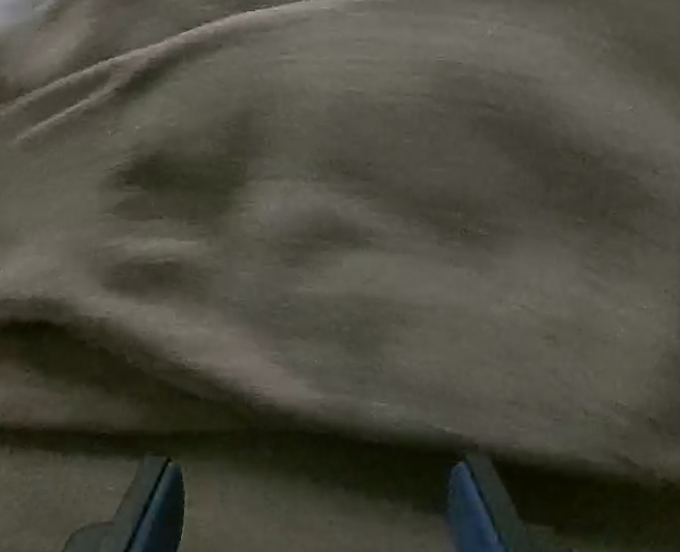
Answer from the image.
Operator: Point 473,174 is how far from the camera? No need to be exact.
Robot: approximately 6 in
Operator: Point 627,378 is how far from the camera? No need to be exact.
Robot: approximately 5 in
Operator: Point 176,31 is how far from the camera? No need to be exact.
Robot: approximately 8 in
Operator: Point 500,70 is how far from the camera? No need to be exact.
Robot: approximately 6 in
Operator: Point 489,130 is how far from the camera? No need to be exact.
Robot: approximately 6 in
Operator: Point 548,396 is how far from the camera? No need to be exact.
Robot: approximately 5 in
